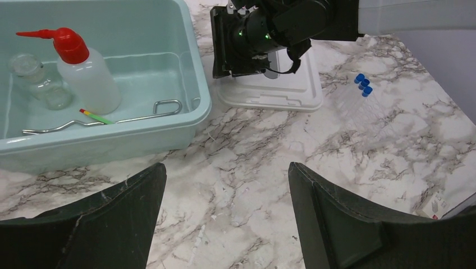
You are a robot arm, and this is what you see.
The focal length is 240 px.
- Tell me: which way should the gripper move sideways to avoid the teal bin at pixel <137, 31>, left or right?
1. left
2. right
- 2. right
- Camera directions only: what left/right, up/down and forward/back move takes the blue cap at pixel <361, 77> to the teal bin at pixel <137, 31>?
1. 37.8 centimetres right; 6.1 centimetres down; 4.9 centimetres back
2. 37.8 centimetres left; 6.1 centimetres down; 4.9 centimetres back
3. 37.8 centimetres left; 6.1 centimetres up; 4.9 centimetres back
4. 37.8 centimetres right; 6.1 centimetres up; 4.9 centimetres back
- 3. 37.8 centimetres left; 6.1 centimetres up; 4.9 centimetres back
